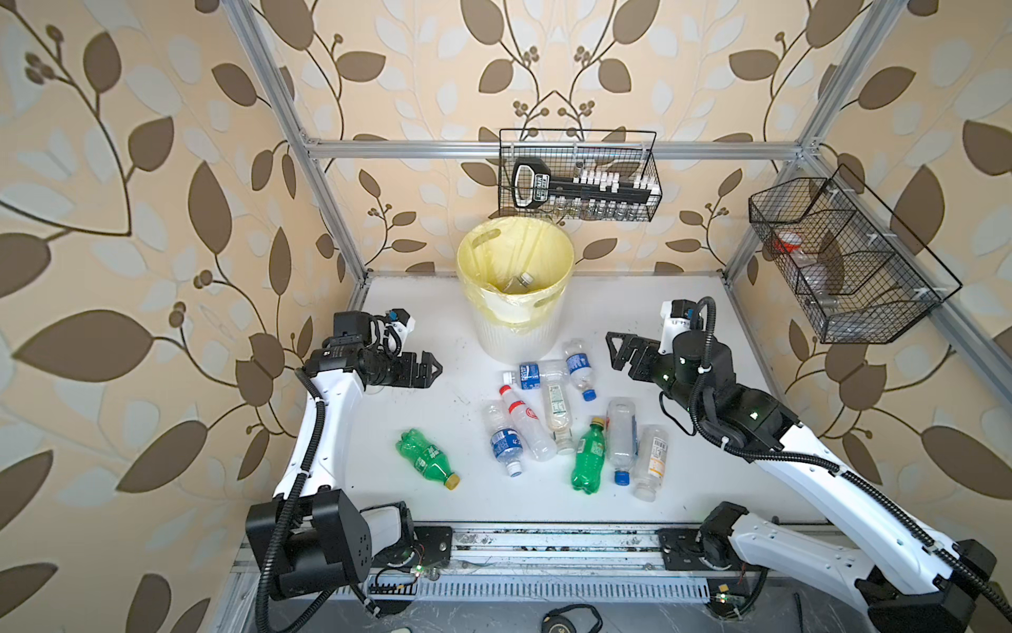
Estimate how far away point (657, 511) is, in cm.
79.6
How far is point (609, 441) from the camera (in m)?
0.860
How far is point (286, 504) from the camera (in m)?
0.392
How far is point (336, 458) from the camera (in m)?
0.457
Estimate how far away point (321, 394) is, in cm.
50.9
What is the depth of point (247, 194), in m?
0.776
